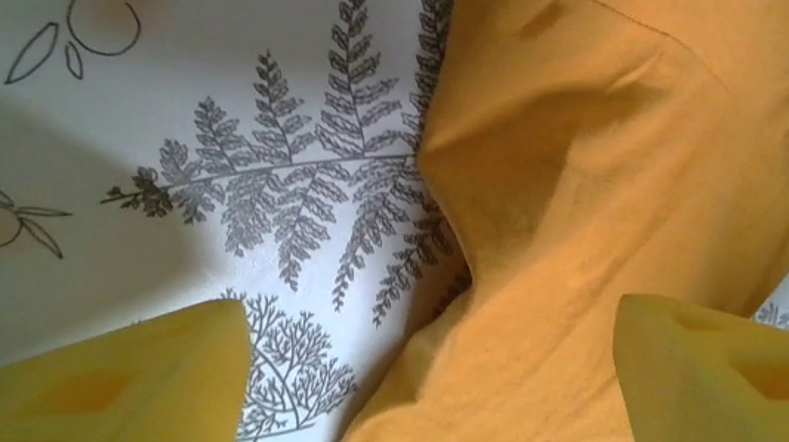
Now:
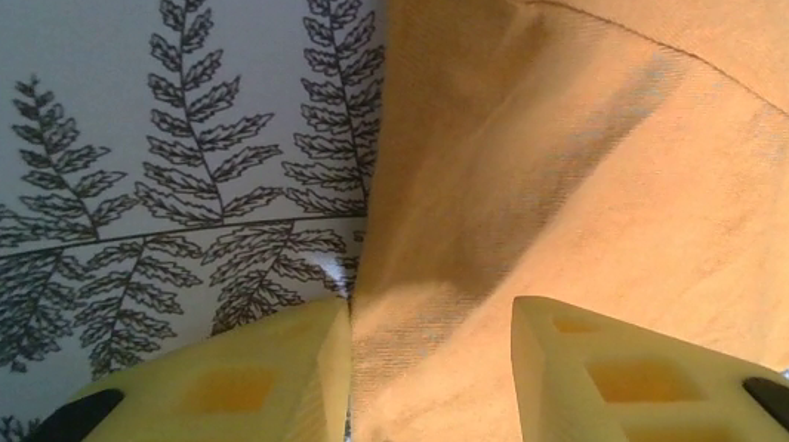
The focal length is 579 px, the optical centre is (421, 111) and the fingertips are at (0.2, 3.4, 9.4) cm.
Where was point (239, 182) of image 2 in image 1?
[375, 126]
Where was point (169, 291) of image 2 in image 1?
[328, 204]
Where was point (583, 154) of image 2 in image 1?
[586, 116]
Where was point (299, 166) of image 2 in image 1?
[411, 116]
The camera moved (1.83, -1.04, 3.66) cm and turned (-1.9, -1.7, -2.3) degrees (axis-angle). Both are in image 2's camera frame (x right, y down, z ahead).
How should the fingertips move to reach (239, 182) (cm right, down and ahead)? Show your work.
Same point in image 1: (375, 126)
Lens distortion: small
Corrected for the turn = (375, 126) rotated by (1.9, 1.7, 2.3) degrees = (392, 105)
Parallax in x = 392 - 239 = 153 px
Pixels from centre = 392 - 421 = -29 px
Depth = (focal length · move right - pixels from centre · move ahead) / parallax = (579 · 1.83 - (-29) · 3.66) / 153 = (1059.57 - (-106.14)) / 153 = 1165.71 / 153 = 7.6 cm
Right of the camera = (x - centre x) · depth / focal length = (239 - 421) · 7.6 / 579 = -2.4 cm
Down from the camera = (y - centre y) · depth / focal length = (182 - 111) · 7.6 / 579 = 0.9 cm
From the fingertips = (right, down, depth) - fingertips = (-2.4, 0.9, 7.6) - (0.2, 3.4, 9.4) = (-2.6, -2.5, -1.8) cm
Between the fingers? no
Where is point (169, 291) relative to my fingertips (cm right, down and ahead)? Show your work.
Same point in image 1: (328, 204)
Lens distortion: small
Corrected for the turn = (328, 204) rotated by (1.9, 1.7, 2.3) degrees = (343, 181)
Parallax in x = 343 - 169 = 174 px
Pixels from centre = 343 - 421 = -78 px
Depth = (focal length · move right - pixels from centre · move ahead) / parallax = (579 · 1.83 - (-78) · 3.66) / 174 = (1059.57 - (-285.48)) / 174 = 1345.05 / 174 = 7.7 cm
Right of the camera = (x - centre x) · depth / focal length = (169 - 421) · 7.7 / 579 = -3.4 cm
Down from the camera = (y - centre y) · depth / focal length = (291 - 111) · 7.7 / 579 = 2.4 cm
From the fingertips = (right, down, depth) - fingertips = (-3.4, 2.4, 7.7) - (0.2, 3.4, 9.4) = (-3.6, -1.0, -1.7) cm
Between the fingers? maybe
